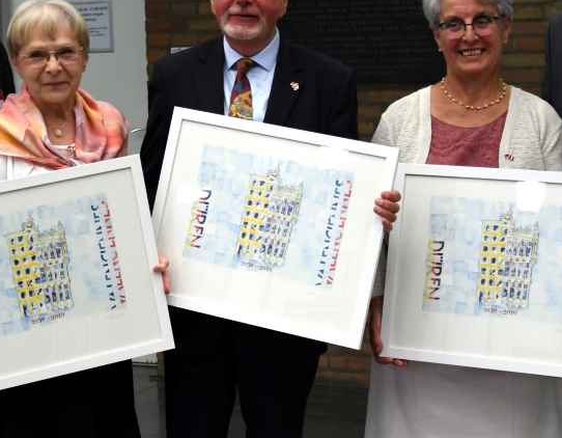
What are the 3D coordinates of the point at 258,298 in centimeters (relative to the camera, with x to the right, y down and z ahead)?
(-6, 23, 388)

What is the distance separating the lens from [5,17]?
8.69 metres

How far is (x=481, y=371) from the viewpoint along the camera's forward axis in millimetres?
4059

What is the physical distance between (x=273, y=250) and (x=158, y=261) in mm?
333

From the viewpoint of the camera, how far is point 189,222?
13.0ft

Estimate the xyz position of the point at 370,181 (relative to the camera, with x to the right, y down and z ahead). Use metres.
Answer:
(0.25, -0.11, 3.83)

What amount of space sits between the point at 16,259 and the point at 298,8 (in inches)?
162

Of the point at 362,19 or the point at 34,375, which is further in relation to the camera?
the point at 362,19

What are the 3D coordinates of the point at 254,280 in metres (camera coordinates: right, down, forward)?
(-0.08, 0.18, 3.90)

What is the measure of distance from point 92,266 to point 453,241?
1048 mm

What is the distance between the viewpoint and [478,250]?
394 cm

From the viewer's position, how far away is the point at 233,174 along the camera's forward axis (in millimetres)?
3946

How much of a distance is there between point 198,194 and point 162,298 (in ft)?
1.07

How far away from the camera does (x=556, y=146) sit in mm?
4041

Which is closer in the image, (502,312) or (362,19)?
(502,312)

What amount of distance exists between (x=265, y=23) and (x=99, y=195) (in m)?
0.72

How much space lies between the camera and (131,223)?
387cm

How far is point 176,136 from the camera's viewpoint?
13.0ft

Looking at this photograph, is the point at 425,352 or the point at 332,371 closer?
the point at 425,352

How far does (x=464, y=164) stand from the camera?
4.05 meters

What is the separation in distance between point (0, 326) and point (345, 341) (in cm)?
97
